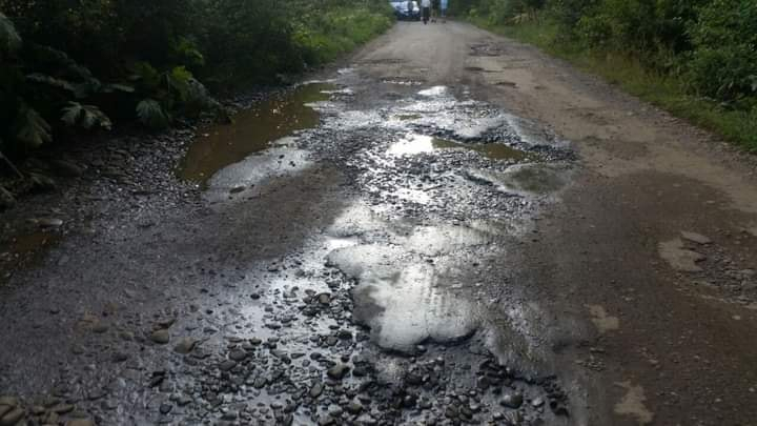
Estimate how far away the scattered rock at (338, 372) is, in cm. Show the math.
Opposite edges: (327, 370), (348, 370)
Physical span ≈ 10.3 cm
Span in the image = 348 - 327 = 21 px
Focal length ≈ 590 px
Depth = focal length · physical span / span in the image = 590 · 10.3 / 21 = 289.4 cm
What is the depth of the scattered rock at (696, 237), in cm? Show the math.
Opposite edges: (681, 233), (711, 242)
Physical span ≈ 23.5 cm
Span in the image = √((711 - 681)² + (242 - 233)²) = 31 px
Depth = focal length · physical span / span in the image = 590 · 23.5 / 31 = 447.3 cm
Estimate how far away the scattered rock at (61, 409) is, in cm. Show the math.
Opposite edges: (52, 411), (74, 406)
Physical span ≈ 9.9 cm
Span in the image = √((74 - 52)² + (411 - 406)²) = 23 px
Depth = focal length · physical span / span in the image = 590 · 9.9 / 23 = 254.0 cm
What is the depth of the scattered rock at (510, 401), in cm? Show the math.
Opposite edges: (499, 400), (523, 400)
Physical span ≈ 10.9 cm
Span in the image = 523 - 499 = 24 px
Depth = focal length · physical span / span in the image = 590 · 10.9 / 24 = 268.0 cm
